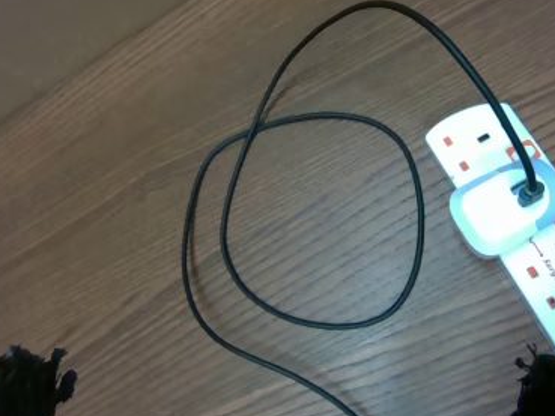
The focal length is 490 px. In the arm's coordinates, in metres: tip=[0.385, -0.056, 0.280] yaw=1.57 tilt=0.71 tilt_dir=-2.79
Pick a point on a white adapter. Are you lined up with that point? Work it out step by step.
White adapter: at (503, 209)
Where the gripper would land if lowered vertically: (403, 331)
Error right in the picture ≈ 0.069 m
Error up in the picture ≈ 0.077 m
Picture right, in the arm's axes = (cos(yaw), sin(yaw)) = (cos(1.57), sin(1.57)) = (0.001, 1.000)
Picture up, in the arm's axes = (-sin(yaw), cos(yaw)) = (-1.000, 0.001)
Move = error right · picture right + error up · picture up = 0.069 · (0.001, 1.000) + 0.077 · (-1.000, 0.001) = (-0.077, 0.069) m
Goal = tip + move = (0.385, -0.056) + (-0.077, 0.069) = (0.308, 0.013) m
Length of the move = √((-0.077)² + 0.069²) = 0.103 m
Lined up (within 0.02 m)? 0.103 ≥ 0.02, so no
